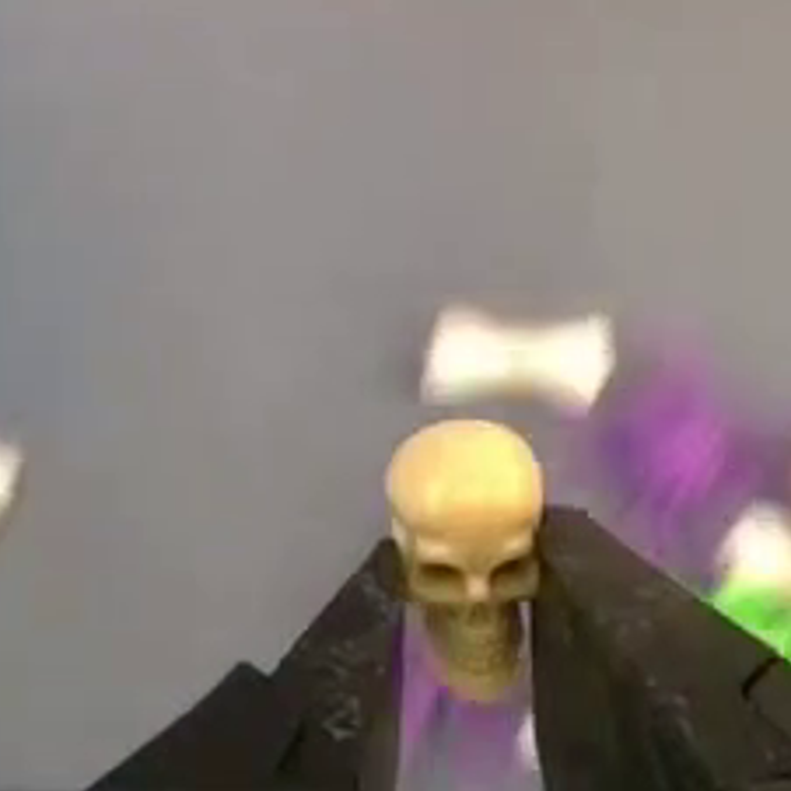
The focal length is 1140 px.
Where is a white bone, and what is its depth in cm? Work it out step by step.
Location: (491, 358)
Edge pixels: (429, 356), (614, 361)
Span in the image = sqrt((614 - 429)**2 + (361 - 356)**2) = 185 px
Physical span ~ 2.6 cm
Distance from the camera = focal length * physical span / span in the image = 1140 * 2.6 / 185 = 16.0 cm
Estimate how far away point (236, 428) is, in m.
0.151
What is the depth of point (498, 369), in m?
0.155
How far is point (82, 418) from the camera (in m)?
0.150
